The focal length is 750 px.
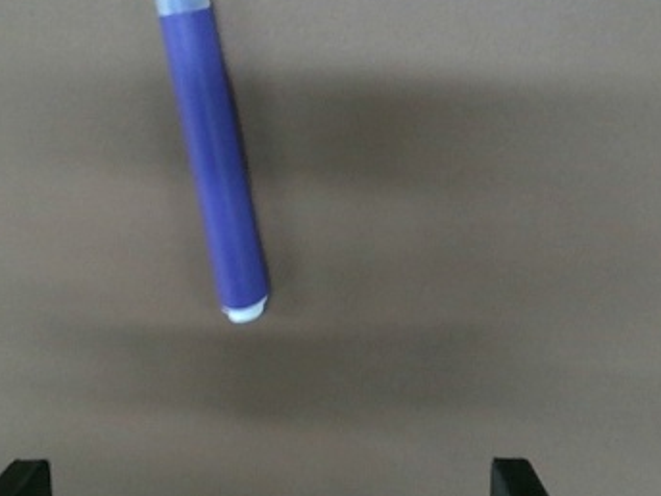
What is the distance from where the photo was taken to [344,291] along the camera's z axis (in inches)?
9.50

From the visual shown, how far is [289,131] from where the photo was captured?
223mm

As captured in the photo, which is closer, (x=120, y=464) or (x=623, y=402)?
(x=623, y=402)

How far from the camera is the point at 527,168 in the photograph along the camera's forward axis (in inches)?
8.69

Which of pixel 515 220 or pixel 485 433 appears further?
pixel 485 433

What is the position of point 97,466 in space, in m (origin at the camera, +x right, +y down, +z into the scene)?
(-0.086, 0.080, 0.277)

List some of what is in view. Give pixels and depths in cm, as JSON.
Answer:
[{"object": "purple pen", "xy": [210, 139], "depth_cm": 21.8}]

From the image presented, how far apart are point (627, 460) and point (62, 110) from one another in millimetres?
217

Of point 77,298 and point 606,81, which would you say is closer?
point 606,81

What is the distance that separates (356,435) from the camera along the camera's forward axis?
26.2 cm

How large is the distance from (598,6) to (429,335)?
0.11 m

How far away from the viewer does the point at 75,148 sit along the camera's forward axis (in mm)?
231

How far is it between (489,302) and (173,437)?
0.397 ft

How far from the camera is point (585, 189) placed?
0.22 m

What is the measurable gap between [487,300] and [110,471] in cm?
15.1

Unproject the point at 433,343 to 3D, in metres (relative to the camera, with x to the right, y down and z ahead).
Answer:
(0.033, 0.031, 0.246)

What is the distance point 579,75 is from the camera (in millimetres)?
209

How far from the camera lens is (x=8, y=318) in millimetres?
256
